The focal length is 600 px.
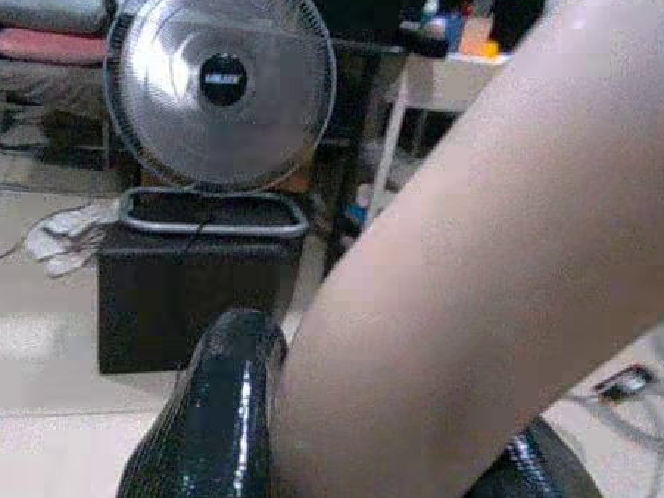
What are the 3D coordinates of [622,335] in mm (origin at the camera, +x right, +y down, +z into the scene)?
(32, 10, 69)

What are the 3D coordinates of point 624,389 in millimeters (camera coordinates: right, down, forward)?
(661, 321, 1399)

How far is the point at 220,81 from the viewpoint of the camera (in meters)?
1.035

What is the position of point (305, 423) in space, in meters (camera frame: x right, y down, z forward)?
(-0.003, 0.018, 0.061)

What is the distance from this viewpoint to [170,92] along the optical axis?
1034 mm

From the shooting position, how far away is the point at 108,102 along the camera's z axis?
1.055 metres

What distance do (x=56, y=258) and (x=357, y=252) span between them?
59.28 inches

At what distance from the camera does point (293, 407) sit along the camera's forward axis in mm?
62

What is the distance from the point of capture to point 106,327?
1068 mm

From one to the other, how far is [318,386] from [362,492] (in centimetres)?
1.1

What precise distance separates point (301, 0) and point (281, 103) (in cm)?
18.1

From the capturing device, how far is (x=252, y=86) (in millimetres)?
1067

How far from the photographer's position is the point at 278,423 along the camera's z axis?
0.064 meters

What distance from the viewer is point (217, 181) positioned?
3.623ft

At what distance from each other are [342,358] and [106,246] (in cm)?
103.6

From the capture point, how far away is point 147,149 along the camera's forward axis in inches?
41.72
